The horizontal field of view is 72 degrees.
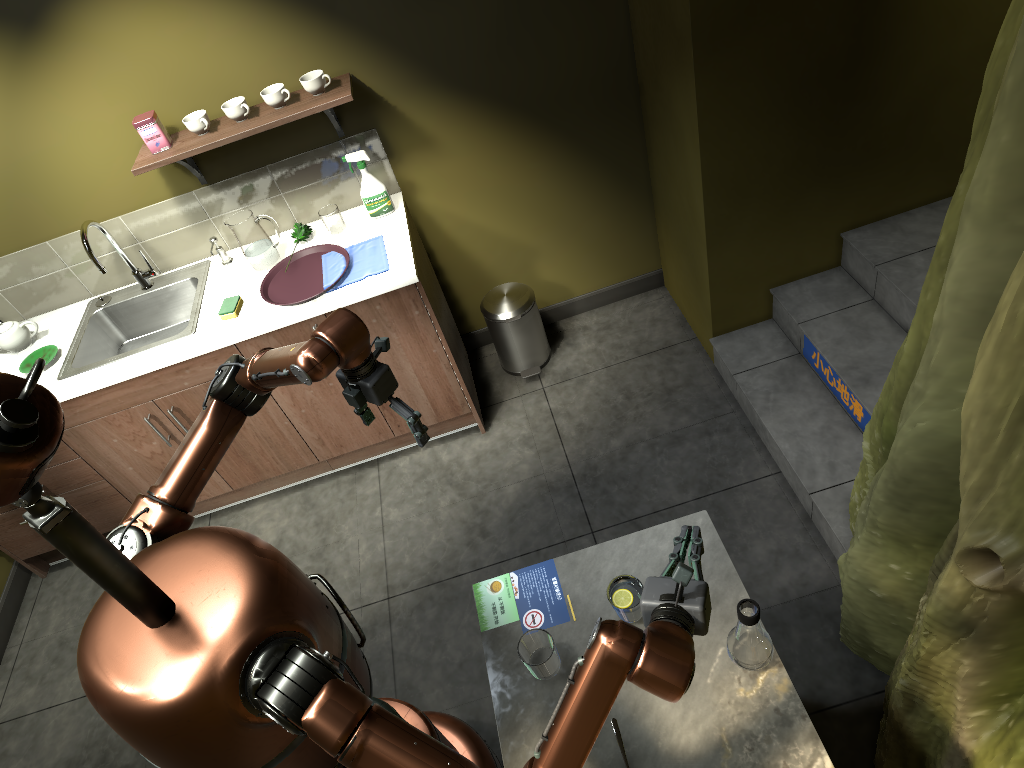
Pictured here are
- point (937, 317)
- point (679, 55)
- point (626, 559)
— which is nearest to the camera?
point (937, 317)

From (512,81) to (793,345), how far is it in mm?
1496

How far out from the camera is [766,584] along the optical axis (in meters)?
2.309

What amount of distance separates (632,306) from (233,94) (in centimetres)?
193.8

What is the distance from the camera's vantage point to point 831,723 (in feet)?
6.522

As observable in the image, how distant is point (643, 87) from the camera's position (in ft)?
8.923

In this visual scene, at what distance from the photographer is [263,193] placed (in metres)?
2.766

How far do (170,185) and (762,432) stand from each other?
2.437m

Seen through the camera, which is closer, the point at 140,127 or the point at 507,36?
the point at 140,127

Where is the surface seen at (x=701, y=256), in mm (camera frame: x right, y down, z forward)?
(726, -488, 2692)

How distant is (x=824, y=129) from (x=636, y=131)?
78.5cm

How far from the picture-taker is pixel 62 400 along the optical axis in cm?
248.8

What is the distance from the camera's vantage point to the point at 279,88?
2.459m

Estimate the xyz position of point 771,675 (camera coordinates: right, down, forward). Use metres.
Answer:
(0.520, 0.584, 1.409)

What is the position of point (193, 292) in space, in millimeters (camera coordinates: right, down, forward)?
(-1296, -372, 2859)

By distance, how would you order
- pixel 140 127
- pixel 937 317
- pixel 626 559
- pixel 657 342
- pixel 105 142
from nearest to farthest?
pixel 937 317
pixel 626 559
pixel 140 127
pixel 105 142
pixel 657 342

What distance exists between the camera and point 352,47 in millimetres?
2483

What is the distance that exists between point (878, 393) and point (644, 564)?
1.198 metres

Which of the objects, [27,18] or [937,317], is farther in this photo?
[27,18]

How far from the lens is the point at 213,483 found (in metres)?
2.964

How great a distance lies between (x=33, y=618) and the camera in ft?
9.860

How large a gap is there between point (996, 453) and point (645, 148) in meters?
2.140

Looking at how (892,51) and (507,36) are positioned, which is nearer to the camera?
(892,51)
